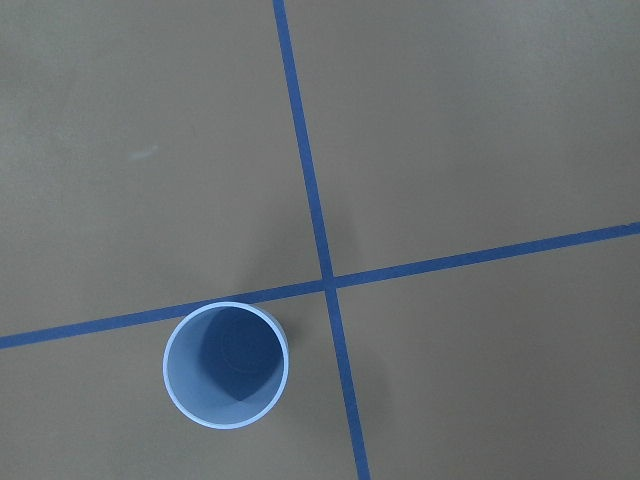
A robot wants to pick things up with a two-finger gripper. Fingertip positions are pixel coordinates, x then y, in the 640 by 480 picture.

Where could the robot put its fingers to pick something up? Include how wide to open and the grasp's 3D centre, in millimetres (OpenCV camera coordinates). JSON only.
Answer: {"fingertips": [[188, 310], [273, 409]], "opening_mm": 90, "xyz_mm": [-62, 81, 321]}

